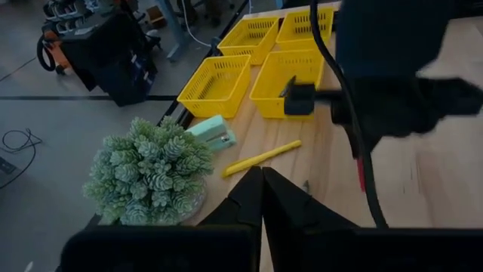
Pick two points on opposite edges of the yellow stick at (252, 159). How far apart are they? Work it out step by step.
Physical size ≈ 13.4 cm
Opposite edges: (222, 172), (301, 140)
Size in pixels = √((301 − 222)² + (172 − 140)²) = 85 px
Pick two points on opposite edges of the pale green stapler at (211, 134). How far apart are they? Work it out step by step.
Physical size ≈ 5.6 cm
Opposite edges: (204, 121), (219, 149)
Size in pixels = √((219 − 204)² + (149 − 121)²) = 32 px
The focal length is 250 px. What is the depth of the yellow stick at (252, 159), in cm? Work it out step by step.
Depth = focal length × physical size ÷ size in pixels = 250 × 13.4 ÷ 85 = 39.4 cm
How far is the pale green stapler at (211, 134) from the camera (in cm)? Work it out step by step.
Depth = focal length × physical size ÷ size in pixels = 250 × 5.6 ÷ 32 = 43.8 cm
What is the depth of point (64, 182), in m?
1.732
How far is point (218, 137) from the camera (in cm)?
41.8
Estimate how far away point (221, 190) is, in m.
0.370
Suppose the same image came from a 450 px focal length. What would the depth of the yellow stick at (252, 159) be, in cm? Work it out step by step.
Depth = focal length × physical size ÷ size in pixels = 450 × 13.4 ÷ 85 = 70.9 cm
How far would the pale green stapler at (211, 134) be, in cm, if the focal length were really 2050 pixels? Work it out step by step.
Depth = focal length × physical size ÷ size in pixels = 2050 × 5.6 ÷ 32 = 358.8 cm
